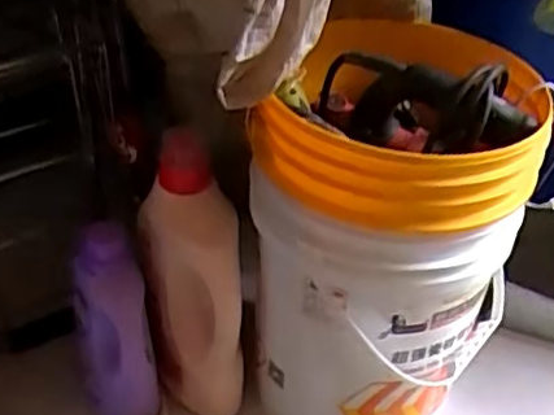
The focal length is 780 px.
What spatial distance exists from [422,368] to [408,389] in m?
0.038

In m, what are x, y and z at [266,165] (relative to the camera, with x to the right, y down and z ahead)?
(-0.011, -0.044, 0.811)

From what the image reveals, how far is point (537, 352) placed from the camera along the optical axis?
1.120 metres

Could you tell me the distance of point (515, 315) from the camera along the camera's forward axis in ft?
3.733

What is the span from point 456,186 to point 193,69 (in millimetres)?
359

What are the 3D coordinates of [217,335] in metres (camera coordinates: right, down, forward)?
(-0.074, 0.158, 0.970)

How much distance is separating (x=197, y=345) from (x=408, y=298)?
303 millimetres

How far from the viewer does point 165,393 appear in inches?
40.95

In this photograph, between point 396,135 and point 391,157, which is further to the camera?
point 396,135

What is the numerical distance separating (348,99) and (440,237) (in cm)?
22.9

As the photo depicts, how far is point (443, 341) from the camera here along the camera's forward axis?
2.895 ft

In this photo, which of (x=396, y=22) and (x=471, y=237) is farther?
(x=396, y=22)

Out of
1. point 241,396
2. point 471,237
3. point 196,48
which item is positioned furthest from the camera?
point 241,396

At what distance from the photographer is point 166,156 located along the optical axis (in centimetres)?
92.1

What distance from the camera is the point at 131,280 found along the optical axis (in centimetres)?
89.6

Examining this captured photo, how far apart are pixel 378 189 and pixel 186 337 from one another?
1.265 feet

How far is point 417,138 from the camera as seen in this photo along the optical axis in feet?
2.838

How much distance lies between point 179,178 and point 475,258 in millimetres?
355

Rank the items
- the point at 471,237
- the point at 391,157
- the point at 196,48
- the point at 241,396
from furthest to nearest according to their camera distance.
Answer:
1. the point at 241,396
2. the point at 196,48
3. the point at 471,237
4. the point at 391,157

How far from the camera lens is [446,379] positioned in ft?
2.981

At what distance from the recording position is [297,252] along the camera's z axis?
815 mm

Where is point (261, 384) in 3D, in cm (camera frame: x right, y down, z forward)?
(-2.0, 22.3, 98.5)

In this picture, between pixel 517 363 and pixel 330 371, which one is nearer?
pixel 330 371
